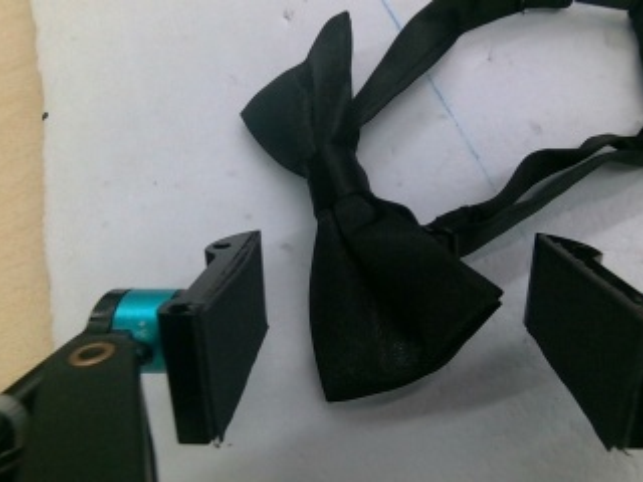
Of pixel [294, 63] and pixel [611, 250], which has the smaller depth?
Answer:
Pixel [611, 250]
Any idea how far pixel [294, 63] is from pixel [173, 340]? Answer in mm.
Answer:
113 mm
How far into the scene is pixel [173, 340], counting from the camera? Answer in mm.
Answer:
69 mm
What's the z-distance of pixel [286, 137] from the camera? Answer in mm.
Answer:
130 mm
whats closer to the camera pixel [410, 181] or pixel [573, 412]
Answer:
Pixel [573, 412]
Can you estimate how far pixel [402, 215] is from pixel [573, 412]? Answer in mm.
Answer:
61 mm
